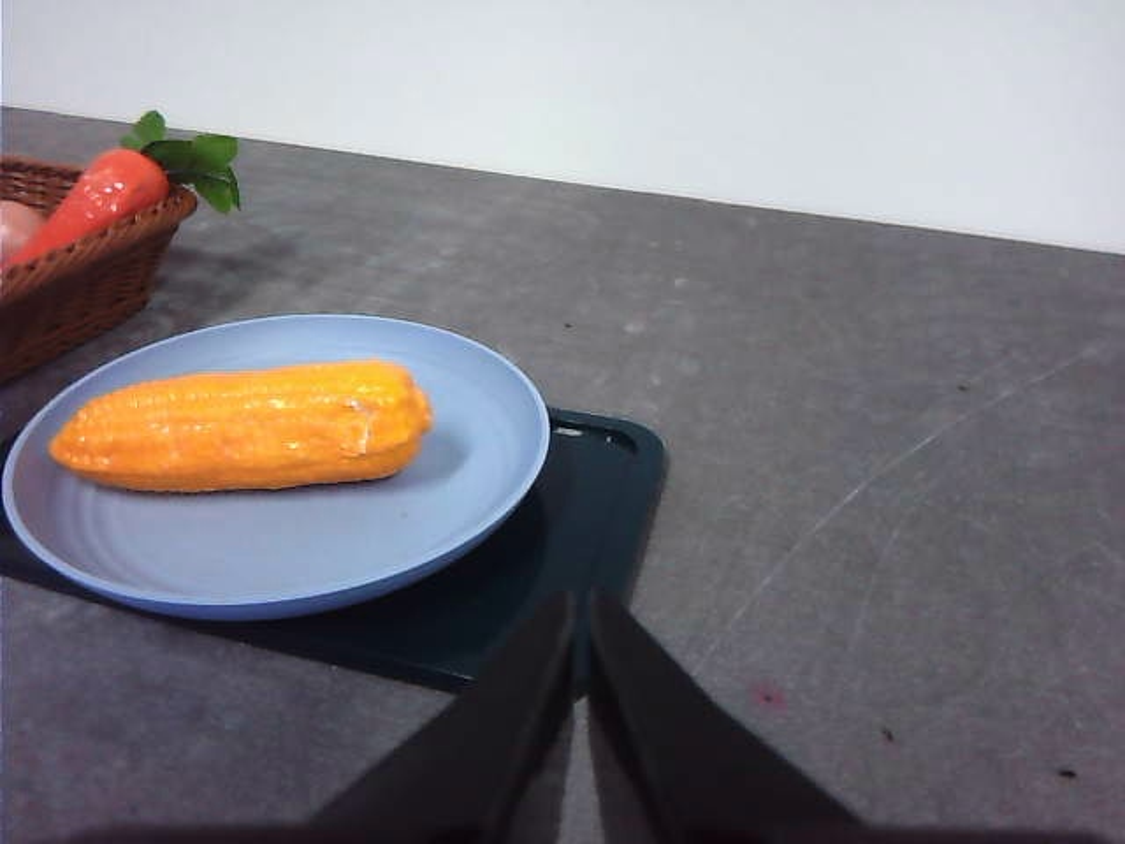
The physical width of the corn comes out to 0.044 meters.
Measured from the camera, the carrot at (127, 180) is 0.417 meters away.
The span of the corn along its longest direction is 0.139 meters.
